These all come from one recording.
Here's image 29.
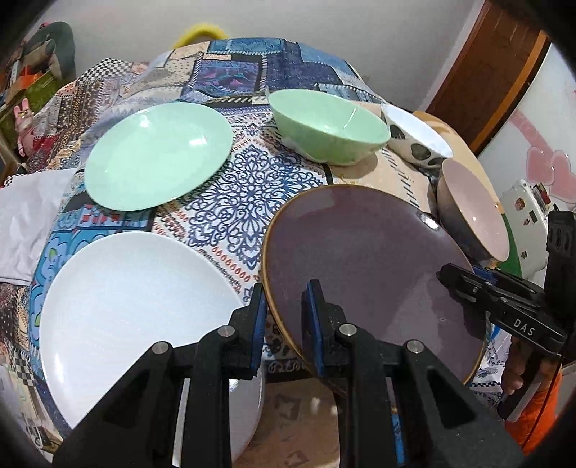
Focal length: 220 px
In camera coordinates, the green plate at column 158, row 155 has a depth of 20.9 cm.
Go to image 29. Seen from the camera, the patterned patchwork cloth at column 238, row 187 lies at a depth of 20.5 cm.
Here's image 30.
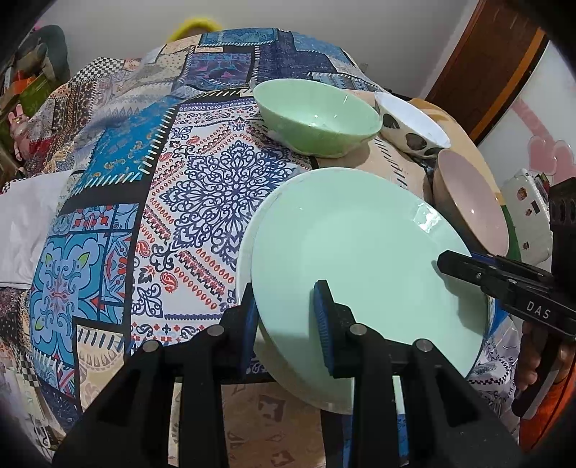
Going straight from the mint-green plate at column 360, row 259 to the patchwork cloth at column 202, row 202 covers 14.2 cm.
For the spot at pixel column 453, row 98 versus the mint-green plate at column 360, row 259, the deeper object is the spot at pixel column 453, row 98.
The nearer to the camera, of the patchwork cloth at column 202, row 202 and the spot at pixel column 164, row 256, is the spot at pixel column 164, row 256.
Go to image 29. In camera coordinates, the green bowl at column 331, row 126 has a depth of 26.8 cm.
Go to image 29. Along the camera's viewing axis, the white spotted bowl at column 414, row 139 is 24.8 cm out.
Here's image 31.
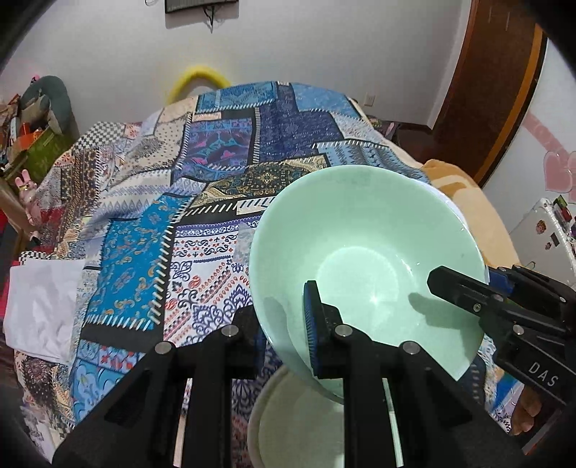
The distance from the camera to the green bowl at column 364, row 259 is 14.9 cm.
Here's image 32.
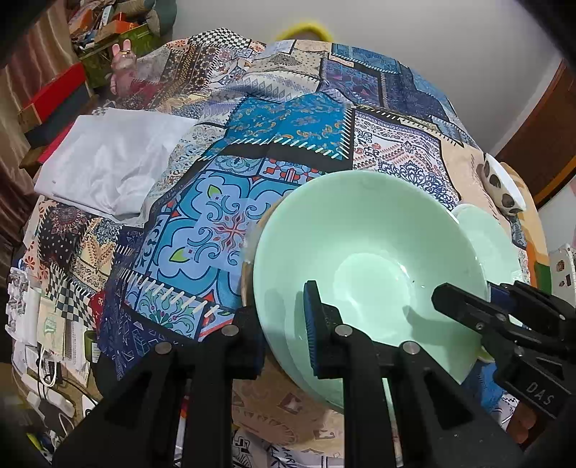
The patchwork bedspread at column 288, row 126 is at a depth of 26.5 cm.
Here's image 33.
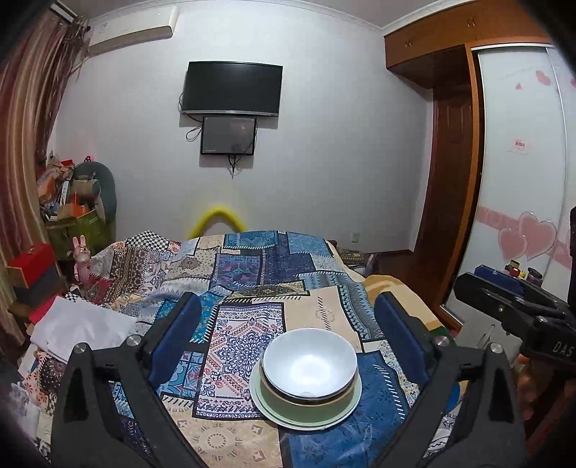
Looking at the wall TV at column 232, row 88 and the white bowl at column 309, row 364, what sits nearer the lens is the white bowl.
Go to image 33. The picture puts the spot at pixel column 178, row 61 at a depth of 117.2 cm.
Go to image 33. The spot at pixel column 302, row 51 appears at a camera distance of 139.3 cm.
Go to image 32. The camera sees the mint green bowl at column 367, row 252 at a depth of 15.4 cm.
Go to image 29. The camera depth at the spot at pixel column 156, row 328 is 12.7 cm.
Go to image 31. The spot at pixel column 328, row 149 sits 44.8 cm from the camera.
